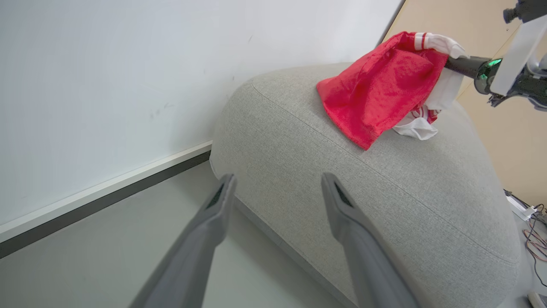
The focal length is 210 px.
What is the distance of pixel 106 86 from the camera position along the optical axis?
1.052 feet

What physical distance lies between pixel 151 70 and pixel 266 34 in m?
0.311

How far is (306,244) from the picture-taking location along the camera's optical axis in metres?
0.379

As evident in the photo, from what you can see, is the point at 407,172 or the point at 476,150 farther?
the point at 476,150

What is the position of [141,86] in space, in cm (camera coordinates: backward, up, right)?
(-36.5, 13.6, -23.6)

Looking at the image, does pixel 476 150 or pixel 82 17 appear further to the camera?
pixel 476 150

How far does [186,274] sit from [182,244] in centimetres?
1.1

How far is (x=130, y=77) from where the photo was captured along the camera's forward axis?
341 mm

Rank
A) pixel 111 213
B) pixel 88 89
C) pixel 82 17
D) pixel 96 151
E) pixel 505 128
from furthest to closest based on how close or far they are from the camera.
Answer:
pixel 505 128
pixel 111 213
pixel 96 151
pixel 88 89
pixel 82 17

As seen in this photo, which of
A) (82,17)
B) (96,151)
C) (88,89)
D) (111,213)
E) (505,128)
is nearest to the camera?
(82,17)

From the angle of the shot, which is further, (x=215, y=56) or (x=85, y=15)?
(x=215, y=56)

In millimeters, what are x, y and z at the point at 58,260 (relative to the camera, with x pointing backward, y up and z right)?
(-354, -179, -391)

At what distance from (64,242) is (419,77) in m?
0.674

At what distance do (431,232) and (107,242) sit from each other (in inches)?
22.24

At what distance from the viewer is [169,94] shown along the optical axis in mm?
420

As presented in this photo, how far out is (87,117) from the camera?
0.325 m

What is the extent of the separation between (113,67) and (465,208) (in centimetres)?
55.6

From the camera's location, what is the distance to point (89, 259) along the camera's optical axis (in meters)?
0.374

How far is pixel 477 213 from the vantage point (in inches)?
10.88

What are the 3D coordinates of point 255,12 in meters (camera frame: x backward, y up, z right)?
(-0.463, 0.339, -0.040)

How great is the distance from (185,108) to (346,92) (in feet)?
1.165

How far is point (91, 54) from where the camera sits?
0.280 m

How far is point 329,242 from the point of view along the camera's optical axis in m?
0.343
